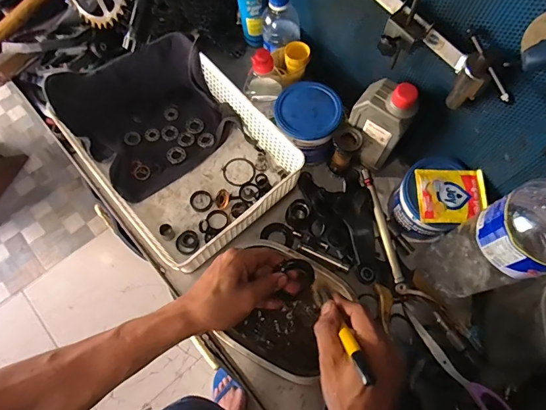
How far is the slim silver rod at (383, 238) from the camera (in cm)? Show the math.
Opposite edges: (365, 168), (402, 293)
True size ≈ 20.2 cm
Size in the image = √((402 - 365)² + (293 - 168)²) = 130 px
Focal length ≈ 380 px
Distance from the camera = focal length × true size / size in the image = 380 × 20.2 / 130 = 59.0 cm
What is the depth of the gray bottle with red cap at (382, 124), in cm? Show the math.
Opposite edges: (413, 84), (361, 163)
True size ≈ 14.0 cm
Size in the image = √((413 - 361)² + (163 - 84)²) = 95 px
Distance from the camera = focal length × true size / size in the image = 380 × 14.0 / 95 = 56.0 cm
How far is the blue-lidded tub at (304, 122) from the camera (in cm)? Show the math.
Opposite edges: (308, 81), (308, 164)
True size ≈ 13.4 cm
Size in the image = 164 - 81 = 83 px
Distance from the camera = focal length × true size / size in the image = 380 × 13.4 / 83 = 61.3 cm
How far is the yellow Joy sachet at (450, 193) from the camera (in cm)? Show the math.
Opposite edges: (416, 196), (487, 196)
True size ≈ 9.9 cm
Size in the image = 487 - 416 = 71 px
Distance from the camera = focal length × true size / size in the image = 380 × 9.9 / 71 = 53.0 cm
